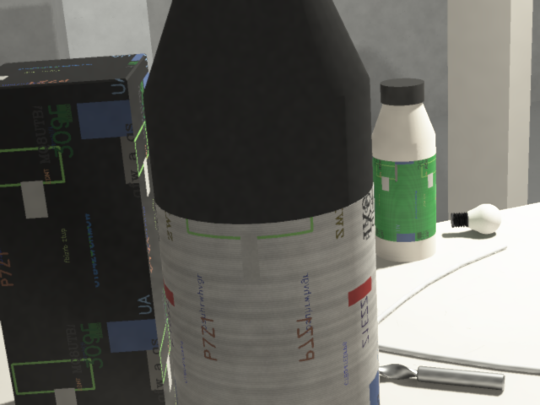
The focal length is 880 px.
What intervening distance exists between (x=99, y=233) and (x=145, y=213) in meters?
0.022

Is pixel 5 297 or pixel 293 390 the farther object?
pixel 5 297

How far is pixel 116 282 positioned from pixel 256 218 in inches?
5.50

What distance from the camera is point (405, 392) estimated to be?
0.456m

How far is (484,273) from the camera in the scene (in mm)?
593

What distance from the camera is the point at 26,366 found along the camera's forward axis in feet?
1.322

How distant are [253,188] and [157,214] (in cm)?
4.6

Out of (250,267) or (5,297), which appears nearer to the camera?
(250,267)

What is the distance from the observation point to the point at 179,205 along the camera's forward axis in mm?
280

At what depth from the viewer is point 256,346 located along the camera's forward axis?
0.284m

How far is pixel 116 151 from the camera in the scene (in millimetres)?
372

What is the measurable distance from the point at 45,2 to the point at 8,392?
3004 mm

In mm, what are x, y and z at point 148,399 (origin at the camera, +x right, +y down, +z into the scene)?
(-56, 92, 409)

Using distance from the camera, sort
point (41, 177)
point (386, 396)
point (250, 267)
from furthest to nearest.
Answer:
point (386, 396), point (41, 177), point (250, 267)

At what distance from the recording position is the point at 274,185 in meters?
0.267

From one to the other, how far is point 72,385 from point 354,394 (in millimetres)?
160

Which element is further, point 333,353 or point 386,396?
point 386,396

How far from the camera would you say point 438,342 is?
50.6 cm

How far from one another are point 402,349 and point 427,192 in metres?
0.150

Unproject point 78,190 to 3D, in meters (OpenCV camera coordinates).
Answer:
(-0.082, -0.005, 0.377)

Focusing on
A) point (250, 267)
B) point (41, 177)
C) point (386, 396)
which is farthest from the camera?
point (386, 396)

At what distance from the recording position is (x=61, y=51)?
226.8cm

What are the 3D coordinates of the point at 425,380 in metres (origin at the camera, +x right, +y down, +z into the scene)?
(0.081, 0.093, 0.460)
